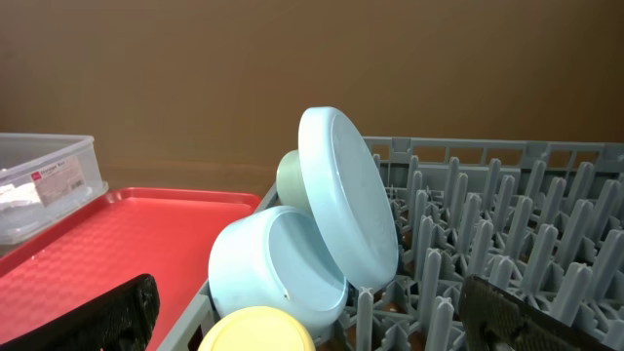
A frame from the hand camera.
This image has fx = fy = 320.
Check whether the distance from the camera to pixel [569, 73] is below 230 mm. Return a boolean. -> false
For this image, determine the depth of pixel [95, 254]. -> 41.8 cm
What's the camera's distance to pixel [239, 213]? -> 49.8 cm
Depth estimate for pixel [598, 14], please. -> 44.0 cm
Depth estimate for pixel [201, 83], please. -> 62.5 cm
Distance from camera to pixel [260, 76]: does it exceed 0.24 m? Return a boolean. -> true
